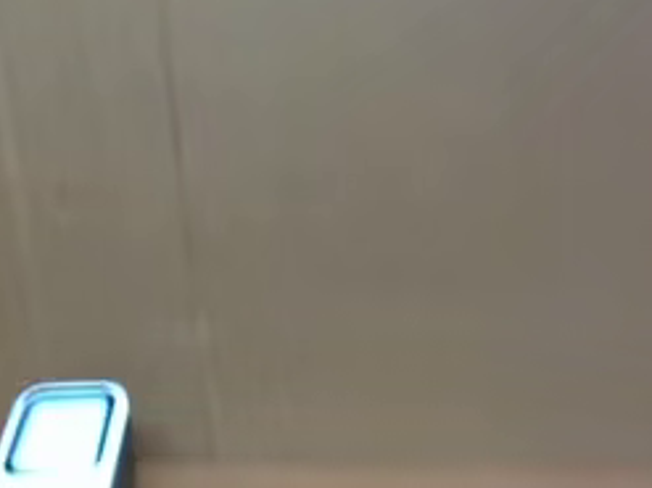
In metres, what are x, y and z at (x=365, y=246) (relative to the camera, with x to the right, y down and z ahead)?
(0.026, 0.002, 0.653)

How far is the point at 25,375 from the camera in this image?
2.317 feet

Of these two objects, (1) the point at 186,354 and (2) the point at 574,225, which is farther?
(1) the point at 186,354

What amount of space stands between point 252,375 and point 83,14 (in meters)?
0.31

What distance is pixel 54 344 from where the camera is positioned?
697 mm

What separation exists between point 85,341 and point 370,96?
0.30m

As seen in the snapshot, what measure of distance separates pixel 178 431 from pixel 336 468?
0.13 metres

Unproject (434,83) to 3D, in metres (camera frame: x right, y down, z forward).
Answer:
(0.070, -0.110, 0.619)

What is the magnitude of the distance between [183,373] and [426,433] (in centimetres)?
19.4

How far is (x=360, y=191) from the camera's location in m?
0.64

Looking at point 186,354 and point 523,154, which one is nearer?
point 523,154

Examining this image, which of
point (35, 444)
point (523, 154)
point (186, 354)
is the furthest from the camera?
point (186, 354)

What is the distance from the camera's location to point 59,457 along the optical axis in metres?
0.57

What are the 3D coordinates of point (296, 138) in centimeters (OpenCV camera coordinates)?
(-2.3, -7.7, 63.7)

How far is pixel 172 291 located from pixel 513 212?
257 mm

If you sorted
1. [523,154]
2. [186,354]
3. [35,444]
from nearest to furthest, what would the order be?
[35,444], [523,154], [186,354]

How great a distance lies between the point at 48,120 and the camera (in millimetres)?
647

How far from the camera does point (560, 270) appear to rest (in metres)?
0.65

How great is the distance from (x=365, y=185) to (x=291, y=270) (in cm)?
8.5

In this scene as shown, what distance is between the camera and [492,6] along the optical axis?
1.973ft

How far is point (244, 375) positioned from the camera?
68.7 centimetres

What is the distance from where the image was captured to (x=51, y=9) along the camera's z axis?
62.4cm

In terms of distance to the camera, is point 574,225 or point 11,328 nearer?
point 574,225
